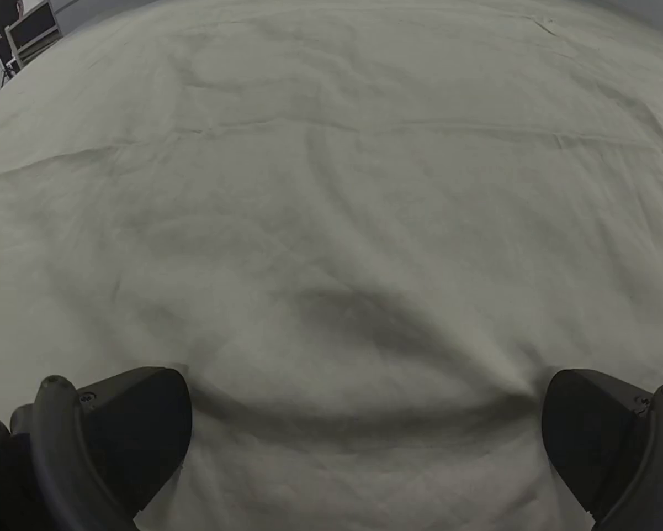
Which is farther from the spot the photo was taken from, the surface at [474, 94] or the surface at [240, 255]?
(A) the surface at [474, 94] (B) the surface at [240, 255]

(A)

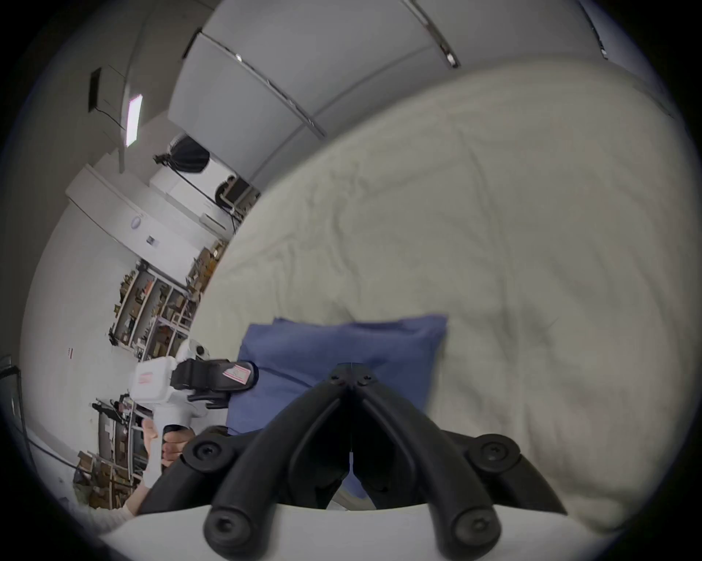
Which is farther from the spot the photo was taken from, the surface at [430, 190] or the surface at [408, 118]?
(A) the surface at [408, 118] (B) the surface at [430, 190]

(A)

